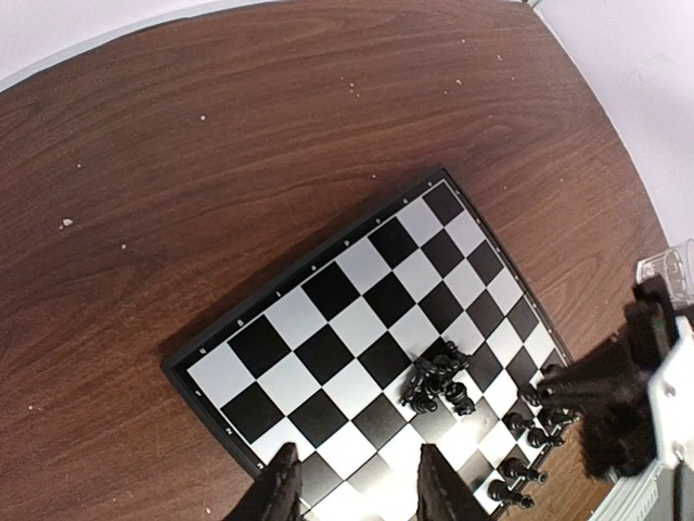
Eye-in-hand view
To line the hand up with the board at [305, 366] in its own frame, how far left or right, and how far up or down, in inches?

1.5 inches to the left; 2.7 inches down

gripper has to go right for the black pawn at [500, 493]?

Yes

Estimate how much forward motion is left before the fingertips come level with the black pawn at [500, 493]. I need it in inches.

Around 3.6 inches

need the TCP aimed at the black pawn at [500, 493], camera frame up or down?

Down

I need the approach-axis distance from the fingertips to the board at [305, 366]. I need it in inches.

Around 5.0 inches

